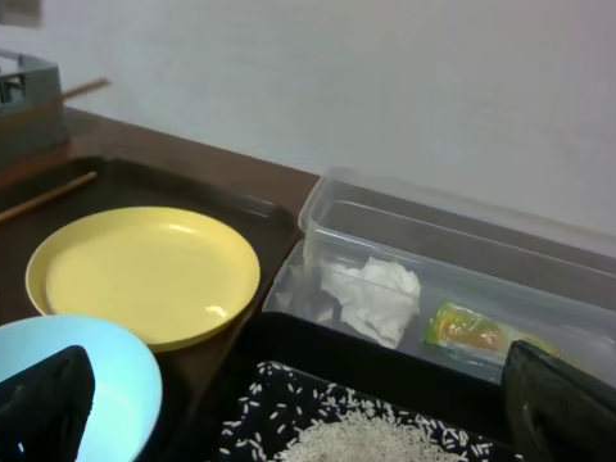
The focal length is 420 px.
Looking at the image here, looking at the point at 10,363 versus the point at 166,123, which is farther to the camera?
the point at 166,123

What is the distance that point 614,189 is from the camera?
542 mm

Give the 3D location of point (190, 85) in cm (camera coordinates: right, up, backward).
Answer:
(-17.9, 22.2, -62.4)

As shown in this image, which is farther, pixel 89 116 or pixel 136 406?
pixel 89 116

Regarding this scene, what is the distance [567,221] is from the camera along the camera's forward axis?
574 mm

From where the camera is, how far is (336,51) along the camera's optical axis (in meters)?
0.55

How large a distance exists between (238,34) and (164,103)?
6.51 inches

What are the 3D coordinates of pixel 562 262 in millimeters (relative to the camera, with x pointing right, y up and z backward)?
(229, -28, -383)

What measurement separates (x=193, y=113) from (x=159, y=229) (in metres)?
0.29

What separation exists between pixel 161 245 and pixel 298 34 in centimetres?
34.5

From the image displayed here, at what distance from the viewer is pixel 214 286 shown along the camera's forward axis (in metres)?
0.36

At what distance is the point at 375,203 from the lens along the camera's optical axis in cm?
39.7

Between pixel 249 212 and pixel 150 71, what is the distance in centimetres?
31.6

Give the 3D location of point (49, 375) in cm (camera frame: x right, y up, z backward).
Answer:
(-4.8, -2.7, -7.5)

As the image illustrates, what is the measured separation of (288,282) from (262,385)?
108mm

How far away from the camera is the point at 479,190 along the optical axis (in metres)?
0.58

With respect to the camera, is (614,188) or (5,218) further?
(614,188)

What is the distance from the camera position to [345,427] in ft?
0.89

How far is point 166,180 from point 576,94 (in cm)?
50.7

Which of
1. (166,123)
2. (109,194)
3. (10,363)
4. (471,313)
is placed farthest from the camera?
(166,123)

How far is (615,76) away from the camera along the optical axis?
19.30 inches

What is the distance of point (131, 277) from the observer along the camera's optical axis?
0.35 metres

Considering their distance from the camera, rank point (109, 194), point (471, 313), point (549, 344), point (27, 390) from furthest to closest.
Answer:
point (109, 194) > point (549, 344) > point (471, 313) > point (27, 390)
